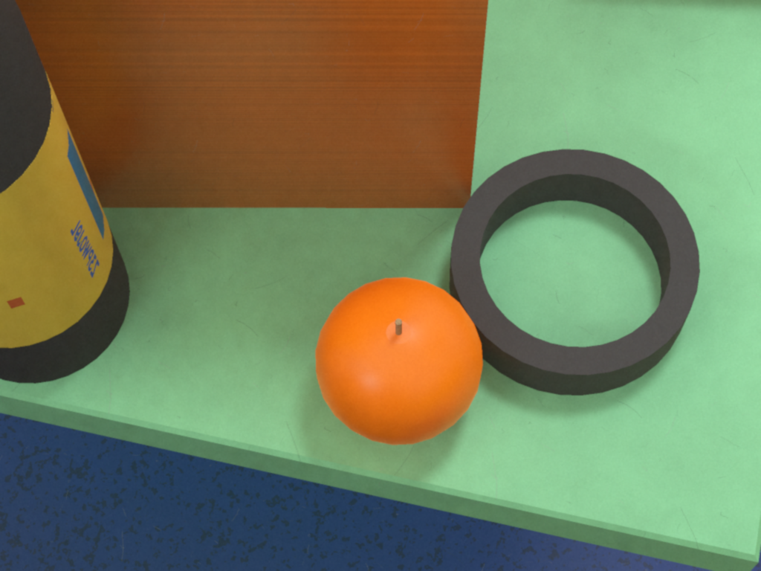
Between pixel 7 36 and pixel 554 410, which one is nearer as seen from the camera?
pixel 7 36

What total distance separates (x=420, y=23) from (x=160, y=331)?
0.183 metres

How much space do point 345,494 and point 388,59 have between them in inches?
40.60

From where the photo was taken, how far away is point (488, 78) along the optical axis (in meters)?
0.658

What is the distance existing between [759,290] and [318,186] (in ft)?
0.613

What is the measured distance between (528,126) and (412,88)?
0.116 metres

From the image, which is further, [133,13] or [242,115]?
[242,115]

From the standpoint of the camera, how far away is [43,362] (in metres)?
0.586

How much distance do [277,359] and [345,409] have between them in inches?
2.39

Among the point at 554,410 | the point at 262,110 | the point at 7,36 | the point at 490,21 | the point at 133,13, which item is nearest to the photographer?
the point at 7,36

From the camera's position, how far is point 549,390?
1.958 feet

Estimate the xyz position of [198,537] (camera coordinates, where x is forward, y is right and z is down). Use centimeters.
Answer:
(149.9, -18.3, 25.3)

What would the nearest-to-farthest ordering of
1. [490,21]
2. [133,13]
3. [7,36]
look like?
[7,36]
[133,13]
[490,21]

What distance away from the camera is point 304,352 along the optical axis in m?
0.608

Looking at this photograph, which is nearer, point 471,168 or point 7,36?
point 7,36

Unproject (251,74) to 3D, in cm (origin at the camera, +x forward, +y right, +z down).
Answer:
(53.7, -4.6, -7.6)

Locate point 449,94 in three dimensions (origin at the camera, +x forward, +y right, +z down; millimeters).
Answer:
(548, 25, -70)

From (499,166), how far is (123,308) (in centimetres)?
17.0

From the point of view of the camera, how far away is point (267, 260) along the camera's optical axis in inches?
24.58

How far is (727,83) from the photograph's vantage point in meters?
0.656

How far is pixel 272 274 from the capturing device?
62.2cm

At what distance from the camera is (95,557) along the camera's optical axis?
1492 mm

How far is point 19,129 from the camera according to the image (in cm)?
45.7
